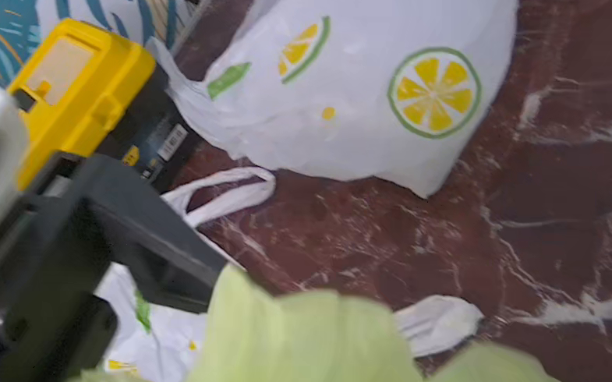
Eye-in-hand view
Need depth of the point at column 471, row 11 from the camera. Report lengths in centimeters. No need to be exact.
approximately 45 cm
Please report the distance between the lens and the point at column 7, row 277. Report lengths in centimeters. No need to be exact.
approximately 15 cm
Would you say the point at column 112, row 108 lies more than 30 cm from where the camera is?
yep
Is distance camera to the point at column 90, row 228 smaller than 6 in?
nope
